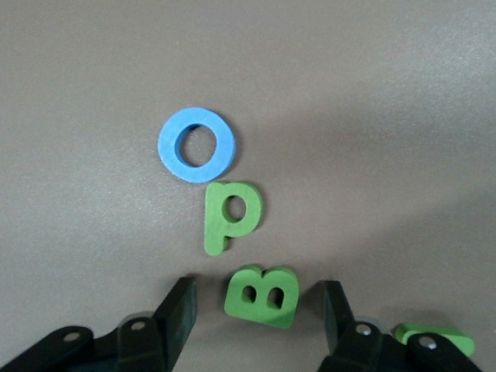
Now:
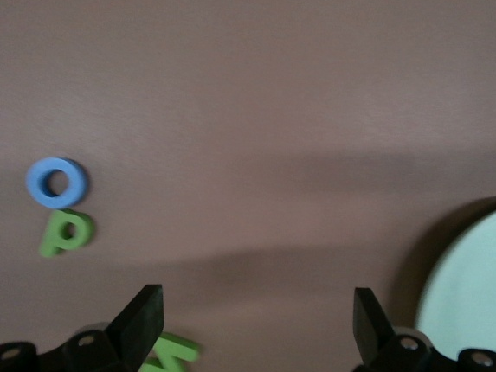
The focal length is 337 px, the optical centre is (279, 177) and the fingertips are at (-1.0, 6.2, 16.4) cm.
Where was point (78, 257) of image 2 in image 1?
[253, 247]
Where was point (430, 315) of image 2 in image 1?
out of view
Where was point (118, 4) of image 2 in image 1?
out of view
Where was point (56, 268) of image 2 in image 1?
[231, 269]
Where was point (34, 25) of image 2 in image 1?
out of view
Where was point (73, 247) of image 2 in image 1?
[246, 232]
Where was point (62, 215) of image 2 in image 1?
[222, 188]
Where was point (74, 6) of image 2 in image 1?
out of view
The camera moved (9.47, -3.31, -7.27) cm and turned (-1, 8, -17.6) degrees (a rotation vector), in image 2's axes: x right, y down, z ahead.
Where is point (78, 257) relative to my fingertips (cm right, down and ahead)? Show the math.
Match in image 1: (253, 247)
Lens distortion: small
Corrected for the turn = (253, 247) rotated by (1, -8, 17.6) degrees = (186, 224)
Parallax in x = 186 - 78 = 108 px
Pixels from centre = 186 - 279 = -93 px
Depth = (focal length * move right - pixels from centre * move ahead) / parallax = (337 * 9.47 - (-93) * (-7.27)) / 108 = (3191.39 - 676.11) / 108 = 2515.28 / 108 = 23.3 cm
Right of the camera ≈ -14.1 cm
Down from the camera ≈ 5.6 cm
From the fingertips = (right, down, depth) - fingertips = (-14.1, 5.6, 23.3) - (-1.0, 6.2, 16.4) = (-13.1, -0.6, 6.9) cm
Is that point where the fingertips would close? no
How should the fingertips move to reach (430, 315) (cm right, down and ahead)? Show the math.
Match in image 1: out of view, so can't triangulate
Depth ≈ 24.6 cm
Right of the camera = (x - centre x) * depth / focal length = (430 - 279) * 24.6 / 337 = 11.0 cm
Down from the camera = (y - centre y) * depth / focal length = (315 - 177) * 24.6 / 337 = 10.1 cm
From the fingertips = (right, down, depth) - fingertips = (11.0, 10.1, 24.6) - (-1.0, 6.2, 16.4) = (12.0, 3.9, 8.2) cm
Is that point where the fingertips would close? no
